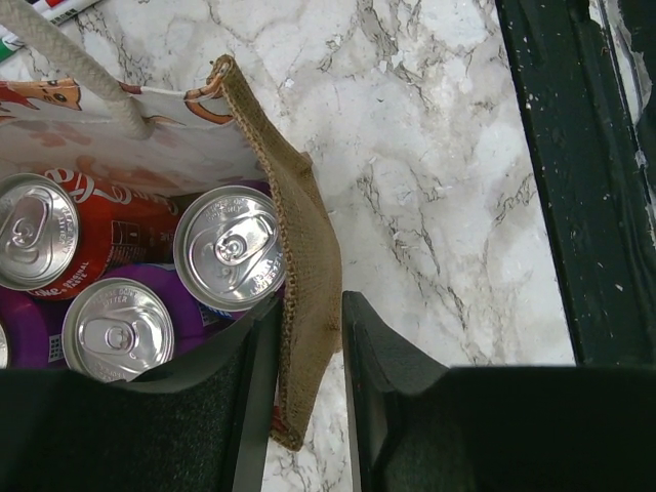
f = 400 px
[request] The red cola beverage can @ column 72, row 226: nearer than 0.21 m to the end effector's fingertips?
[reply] yep
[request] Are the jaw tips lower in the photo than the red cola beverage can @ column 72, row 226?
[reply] yep
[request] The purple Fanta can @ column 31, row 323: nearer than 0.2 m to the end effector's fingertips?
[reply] yep
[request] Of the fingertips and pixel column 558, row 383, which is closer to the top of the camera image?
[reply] the fingertips
